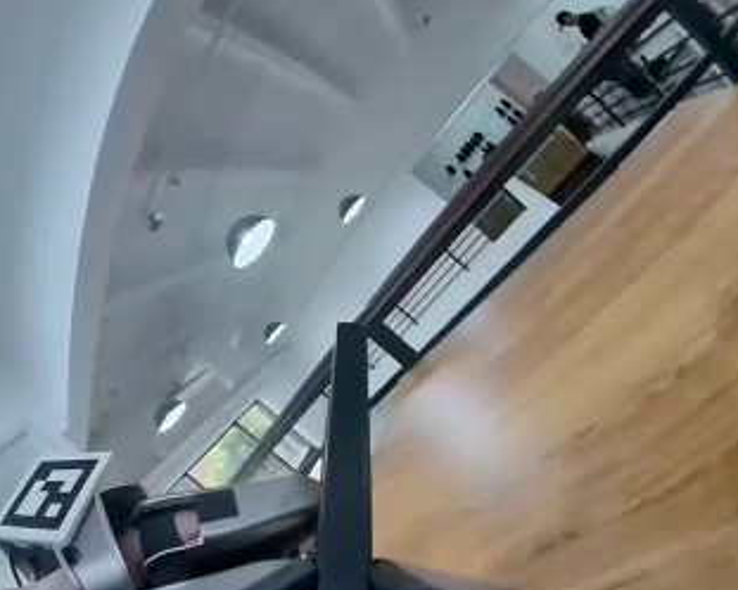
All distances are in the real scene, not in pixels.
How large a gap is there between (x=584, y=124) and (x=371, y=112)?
315.6 centimetres

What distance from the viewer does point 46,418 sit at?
1843mm

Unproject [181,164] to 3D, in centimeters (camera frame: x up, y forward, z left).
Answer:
(141.8, 347.4, 187.2)

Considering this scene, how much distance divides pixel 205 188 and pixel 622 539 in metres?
4.507

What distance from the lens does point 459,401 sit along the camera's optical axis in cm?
55.2

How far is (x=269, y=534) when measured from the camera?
153 mm

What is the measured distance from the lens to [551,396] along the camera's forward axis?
354mm

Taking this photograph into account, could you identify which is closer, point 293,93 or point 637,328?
point 637,328

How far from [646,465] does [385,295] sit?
35.86 inches

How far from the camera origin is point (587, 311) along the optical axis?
0.426m

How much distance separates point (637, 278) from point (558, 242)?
36.5cm

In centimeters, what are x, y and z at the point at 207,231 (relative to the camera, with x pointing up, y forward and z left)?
(87.7, 440.5, 201.6)

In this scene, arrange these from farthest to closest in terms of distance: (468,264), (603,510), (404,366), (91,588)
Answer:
(468,264) > (404,366) > (603,510) > (91,588)

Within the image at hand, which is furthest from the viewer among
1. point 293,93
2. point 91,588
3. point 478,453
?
point 293,93

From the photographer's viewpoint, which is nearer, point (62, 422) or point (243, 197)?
point (62, 422)

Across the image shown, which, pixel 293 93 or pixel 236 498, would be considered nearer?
pixel 236 498

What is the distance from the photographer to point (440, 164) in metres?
6.520

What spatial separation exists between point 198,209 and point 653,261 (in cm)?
445.7

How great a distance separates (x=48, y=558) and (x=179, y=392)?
223.49 inches

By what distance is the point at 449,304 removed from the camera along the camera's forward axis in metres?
5.983

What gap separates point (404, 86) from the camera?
542.8cm

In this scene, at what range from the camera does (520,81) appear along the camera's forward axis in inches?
219.74

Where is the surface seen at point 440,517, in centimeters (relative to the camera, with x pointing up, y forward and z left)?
(-23.7, 33.6, -8.2)
